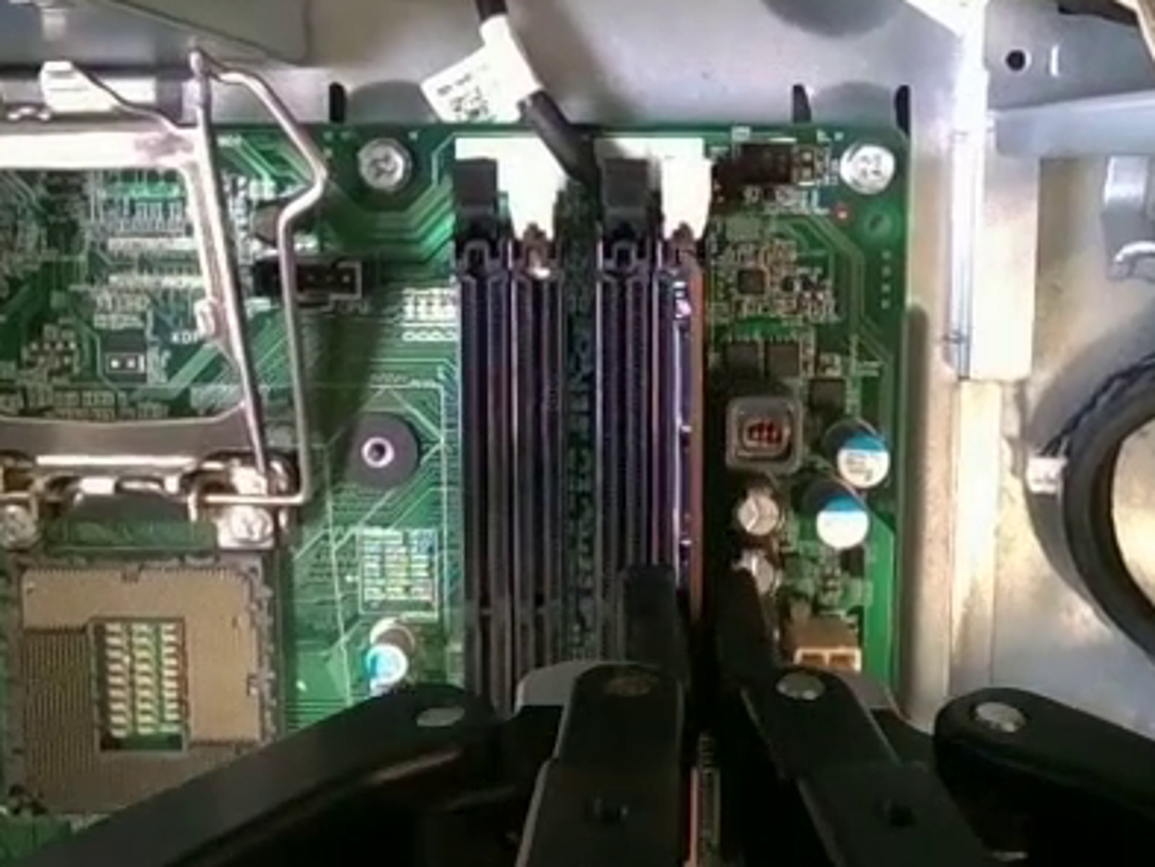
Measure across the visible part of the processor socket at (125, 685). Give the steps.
Physical span ≈ 4.0 cm
Edge pixels: (6, 689), (267, 681)
Span in the image = sqrt((267 - 6)^2 + (689 - 681)^2) = 261 px
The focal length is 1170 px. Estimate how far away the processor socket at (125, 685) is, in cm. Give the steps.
Distance = focal length * physical span / span in the image = 1170 * 4.0 / 261 = 17.9 cm
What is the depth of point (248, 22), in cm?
15.0
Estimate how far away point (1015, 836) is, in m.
0.104
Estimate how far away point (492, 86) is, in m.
0.174
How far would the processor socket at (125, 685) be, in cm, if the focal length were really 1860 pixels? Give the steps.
Distance = focal length * physical span / span in the image = 1860 * 4.0 / 261 = 28.5 cm
